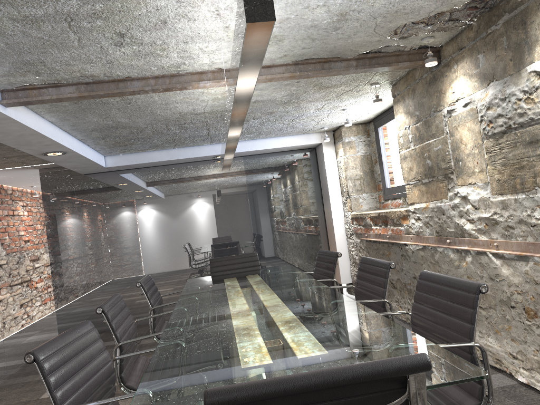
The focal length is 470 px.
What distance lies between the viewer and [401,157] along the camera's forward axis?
3999 millimetres

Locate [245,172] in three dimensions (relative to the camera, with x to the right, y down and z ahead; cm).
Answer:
(-33, -40, 622)

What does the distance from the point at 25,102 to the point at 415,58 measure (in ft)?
8.40

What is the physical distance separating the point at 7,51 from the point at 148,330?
3999 millimetres

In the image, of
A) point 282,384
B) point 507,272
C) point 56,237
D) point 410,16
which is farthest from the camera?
point 56,237

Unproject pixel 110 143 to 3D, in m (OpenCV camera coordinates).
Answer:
(-1.68, -0.62, 4.94)

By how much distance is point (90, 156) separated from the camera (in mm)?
4970

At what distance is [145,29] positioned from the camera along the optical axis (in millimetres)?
2290

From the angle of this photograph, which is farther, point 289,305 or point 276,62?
point 276,62

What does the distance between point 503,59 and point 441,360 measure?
1.92m

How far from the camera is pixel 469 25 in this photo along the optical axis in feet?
9.26

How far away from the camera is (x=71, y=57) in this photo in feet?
8.25

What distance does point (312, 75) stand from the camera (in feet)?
10.3

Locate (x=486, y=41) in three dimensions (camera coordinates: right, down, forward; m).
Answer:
(1.23, -0.92, 2.67)

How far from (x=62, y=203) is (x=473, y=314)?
18.0ft

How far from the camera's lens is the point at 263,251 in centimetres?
620

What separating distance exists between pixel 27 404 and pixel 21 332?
4.91 ft

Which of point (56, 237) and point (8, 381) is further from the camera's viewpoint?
point (56, 237)

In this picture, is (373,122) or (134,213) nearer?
(373,122)

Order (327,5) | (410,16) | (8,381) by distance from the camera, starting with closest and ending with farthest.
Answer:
(327,5) → (410,16) → (8,381)

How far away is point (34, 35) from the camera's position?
7.19ft

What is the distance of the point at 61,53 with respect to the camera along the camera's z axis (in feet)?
8.00

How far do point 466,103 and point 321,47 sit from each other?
0.97 meters
